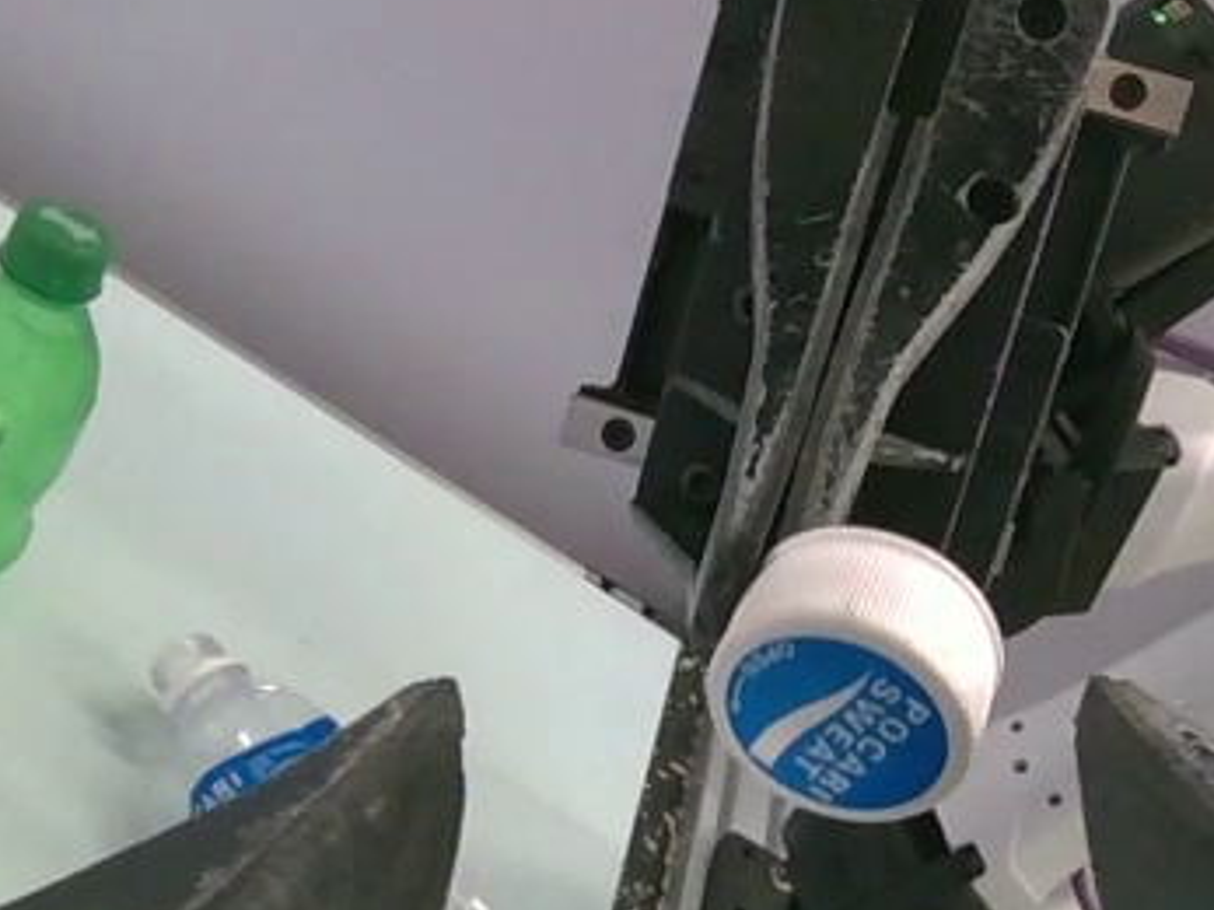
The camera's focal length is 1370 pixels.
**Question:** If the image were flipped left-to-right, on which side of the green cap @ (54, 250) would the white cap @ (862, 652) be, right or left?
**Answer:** Left.

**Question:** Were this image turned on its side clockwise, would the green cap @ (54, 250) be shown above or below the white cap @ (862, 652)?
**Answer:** Above.

